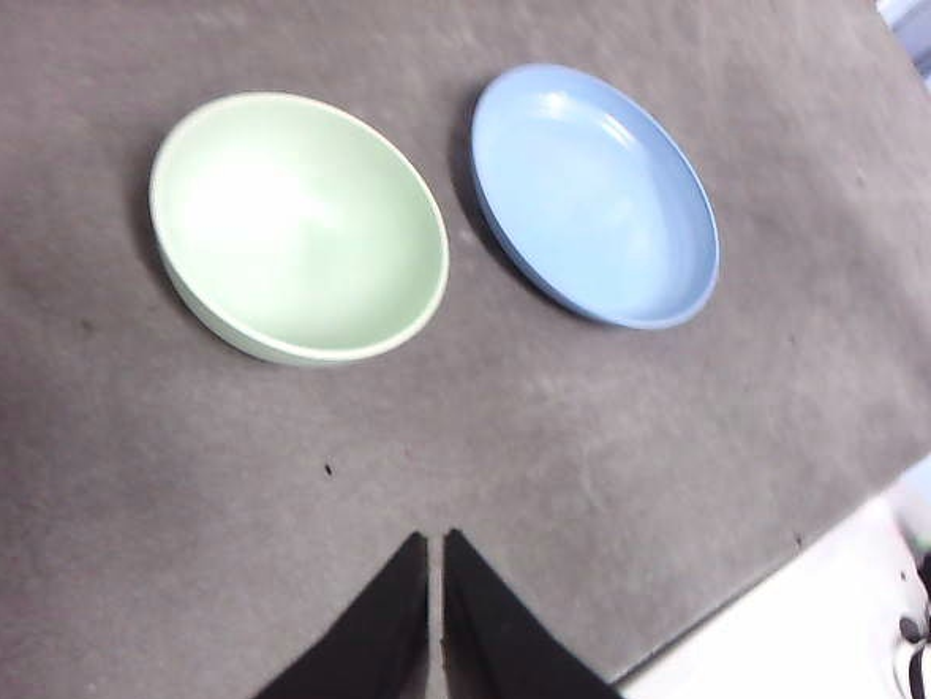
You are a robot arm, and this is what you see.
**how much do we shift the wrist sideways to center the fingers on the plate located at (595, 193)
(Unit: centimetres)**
Probably 11 centimetres right.

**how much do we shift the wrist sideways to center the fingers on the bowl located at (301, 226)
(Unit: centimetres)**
Probably 7 centimetres left.

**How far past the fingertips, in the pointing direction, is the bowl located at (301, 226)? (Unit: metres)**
The bowl located at (301, 226): 0.28 metres.

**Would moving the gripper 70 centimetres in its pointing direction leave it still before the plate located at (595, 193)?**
No.

